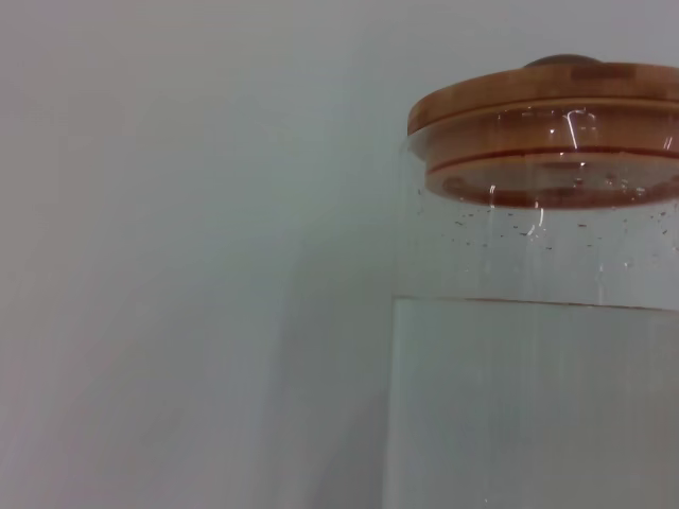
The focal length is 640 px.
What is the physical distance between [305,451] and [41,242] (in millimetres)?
193

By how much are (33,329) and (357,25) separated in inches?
10.15

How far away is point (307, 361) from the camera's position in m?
0.372

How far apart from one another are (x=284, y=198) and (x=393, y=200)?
0.063 metres

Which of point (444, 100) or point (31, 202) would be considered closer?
point (444, 100)

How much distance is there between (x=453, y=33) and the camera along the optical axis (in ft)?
1.260

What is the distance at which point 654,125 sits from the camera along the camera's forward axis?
240 millimetres

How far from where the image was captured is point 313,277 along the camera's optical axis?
1.230 ft

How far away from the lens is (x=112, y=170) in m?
0.380

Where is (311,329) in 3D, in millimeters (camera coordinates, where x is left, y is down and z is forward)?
(12, 42, 373)

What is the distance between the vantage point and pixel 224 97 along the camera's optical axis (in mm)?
383

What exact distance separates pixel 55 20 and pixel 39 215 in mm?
118

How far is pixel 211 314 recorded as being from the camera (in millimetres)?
374

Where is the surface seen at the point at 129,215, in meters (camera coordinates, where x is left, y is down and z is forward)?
(0.118, -0.024, 0.378)

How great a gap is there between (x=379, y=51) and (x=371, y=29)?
14 millimetres

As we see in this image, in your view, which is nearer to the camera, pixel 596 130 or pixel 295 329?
pixel 596 130

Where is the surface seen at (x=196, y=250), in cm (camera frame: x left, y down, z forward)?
(7.9, -0.4, 37.6)

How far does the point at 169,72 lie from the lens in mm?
385

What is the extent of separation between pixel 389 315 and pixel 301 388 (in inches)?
2.59

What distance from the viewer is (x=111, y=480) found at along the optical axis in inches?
14.41

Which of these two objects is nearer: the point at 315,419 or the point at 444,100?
the point at 444,100
